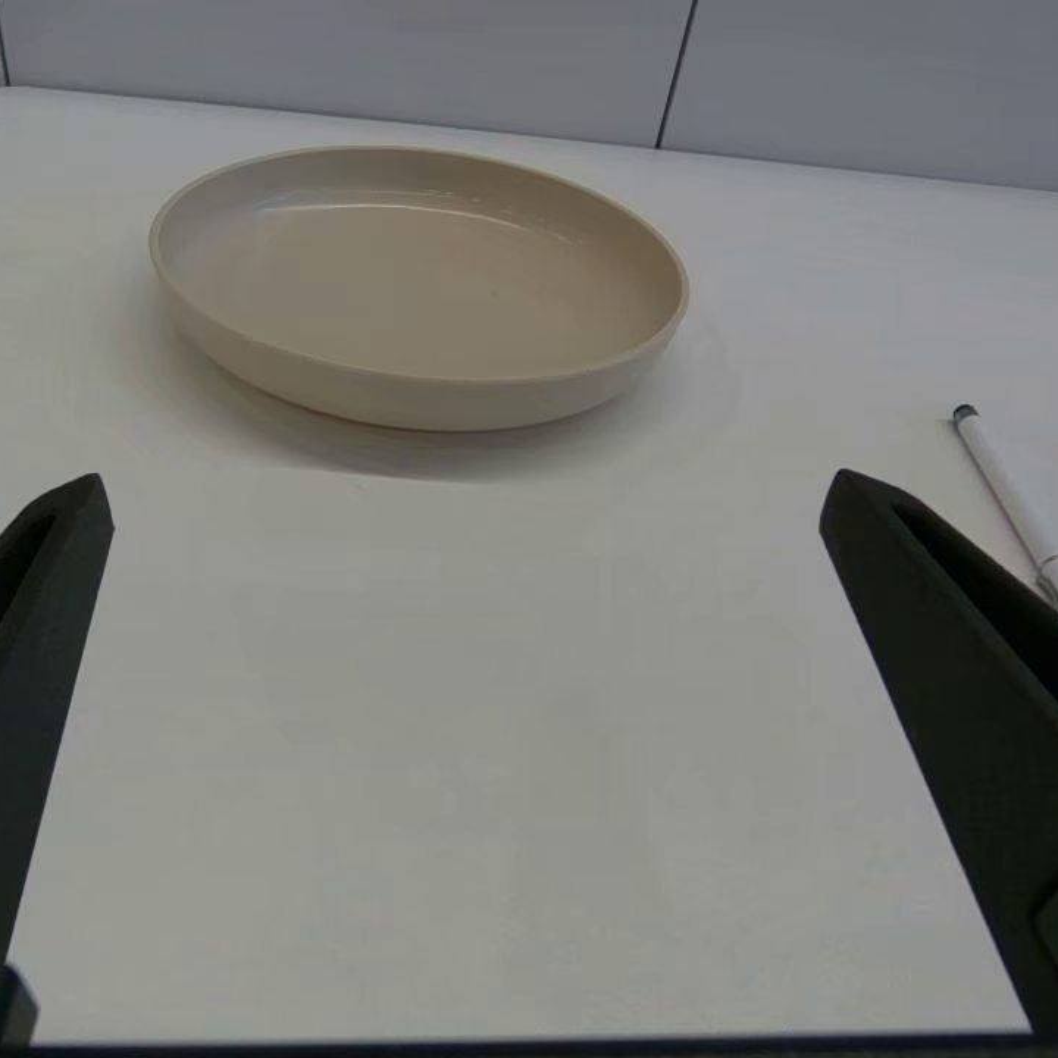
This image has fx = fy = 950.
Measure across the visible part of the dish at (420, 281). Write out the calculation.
Physical size ~ 20.4 cm
Edges: (157, 271), (686, 307)
Size in the image = sqrt((686 - 157)**2 + (307 - 271)**2) = 530 px
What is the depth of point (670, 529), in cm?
31.0
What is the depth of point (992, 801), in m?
0.087
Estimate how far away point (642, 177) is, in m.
0.558
